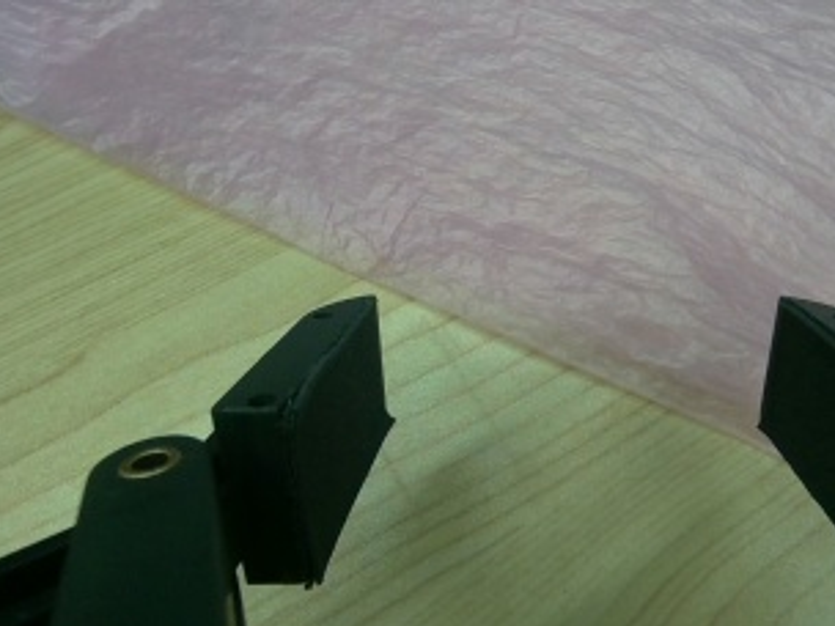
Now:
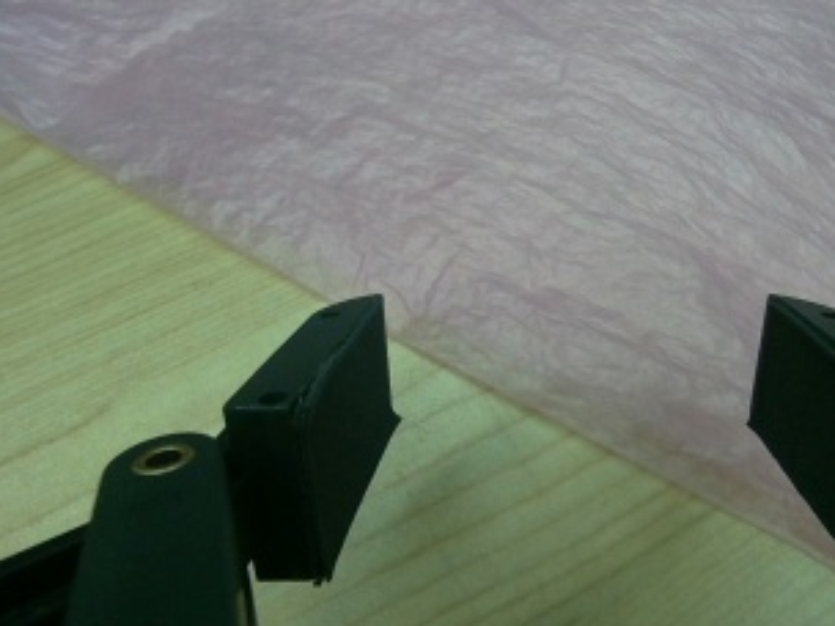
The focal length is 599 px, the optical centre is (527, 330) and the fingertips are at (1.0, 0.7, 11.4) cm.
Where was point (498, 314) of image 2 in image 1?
[459, 249]
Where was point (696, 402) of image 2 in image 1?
[646, 315]
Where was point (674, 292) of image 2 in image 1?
[625, 220]
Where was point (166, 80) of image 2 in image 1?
[135, 57]
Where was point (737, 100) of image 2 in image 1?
[684, 42]
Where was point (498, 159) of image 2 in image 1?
[457, 111]
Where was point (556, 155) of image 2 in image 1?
[511, 103]
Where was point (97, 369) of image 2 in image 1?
[70, 323]
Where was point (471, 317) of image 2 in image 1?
[433, 253]
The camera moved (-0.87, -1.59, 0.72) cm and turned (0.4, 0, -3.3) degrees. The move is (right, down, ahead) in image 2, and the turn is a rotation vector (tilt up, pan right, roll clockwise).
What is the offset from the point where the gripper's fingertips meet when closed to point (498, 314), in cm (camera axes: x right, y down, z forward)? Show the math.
In image 1: (459, 249)
Lens distortion: small
Corrected for the turn = (459, 249) rotated by (-0.4, 0, 3.3) degrees = (464, 249)
Disparity in y = 249 - 314 = -65 px
Pixels from centre = 249 - 330 = -81 px
Depth = (focal length * move down - pixels from centre * move ahead) / disparity = (599 * (-1.59) - (-81) * 0.72) / (-65) = (-952.41 - (-58.32)) / (-65) = -894.09 / (-65) = 13.8 cm
Right of the camera = (x - centre x) * depth / focal length = (498 - 527) * 13.8 / 599 = -0.7 cm
Down from the camera = (y - centre y) * depth / focal length = (314 - 330) * 13.8 / 599 = -0.4 cm
Offset = (right, down, depth) - fingertips = (-0.7, -0.4, 13.8) - (1.0, 0.7, 11.4) = (-1.7, -1.1, 2.4) cm
Is that point where the fingertips would close? no
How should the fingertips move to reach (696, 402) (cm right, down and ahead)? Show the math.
In image 1: (646, 315)
Lens distortion: small
Corrected for the turn = (646, 315) rotated by (-0.4, 0, 3.3) degrees = (647, 326)
Disparity in y = 326 - 402 = -76 px
Pixels from centre = 326 - 330 = -4 px
Depth = (focal length * move down - pixels from centre * move ahead) / disparity = (599 * (-1.59) - (-4) * 0.72) / (-76) = (-952.41 - (-2.88)) / (-76) = -949.53 / (-76) = 12.5 cm
Right of the camera = (x - centre x) * depth / focal length = (696 - 527) * 12.5 / 599 = 3.5 cm
Down from the camera = (y - centre y) * depth / focal length = (402 - 330) * 12.5 / 599 = 1.5 cm
Offset = (right, down, depth) - fingertips = (3.5, 1.5, 12.5) - (1.0, 0.7, 11.4) = (2.5, 0.8, 1.1) cm
Is that point where the fingertips would close? maybe
